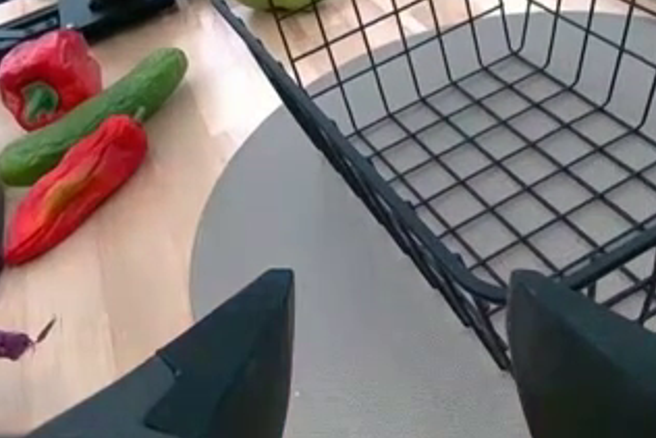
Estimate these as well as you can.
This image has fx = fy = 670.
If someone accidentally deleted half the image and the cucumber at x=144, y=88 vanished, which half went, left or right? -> left
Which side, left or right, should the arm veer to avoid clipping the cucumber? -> right
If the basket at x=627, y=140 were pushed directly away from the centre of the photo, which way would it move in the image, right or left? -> right
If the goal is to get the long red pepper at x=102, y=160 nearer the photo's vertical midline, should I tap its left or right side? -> left
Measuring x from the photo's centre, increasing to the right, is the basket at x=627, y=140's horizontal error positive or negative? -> positive
